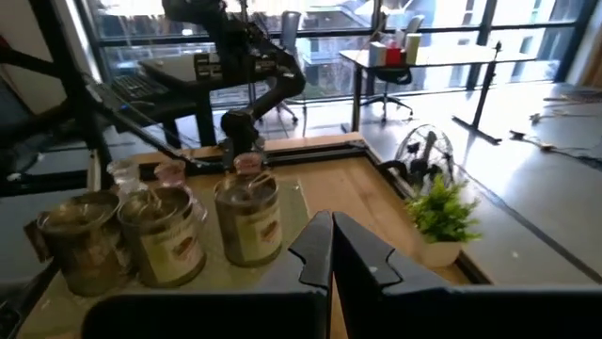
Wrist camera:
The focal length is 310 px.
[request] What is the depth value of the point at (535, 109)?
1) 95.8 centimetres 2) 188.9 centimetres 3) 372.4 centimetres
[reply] 3) 372.4 centimetres
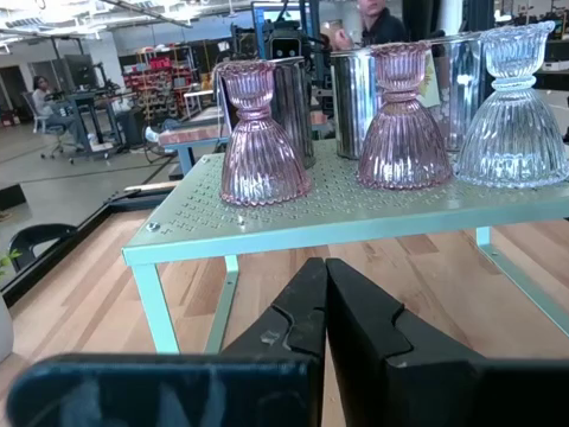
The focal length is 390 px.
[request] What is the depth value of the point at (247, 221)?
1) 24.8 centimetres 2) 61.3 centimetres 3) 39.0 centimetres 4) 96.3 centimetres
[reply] 1) 24.8 centimetres
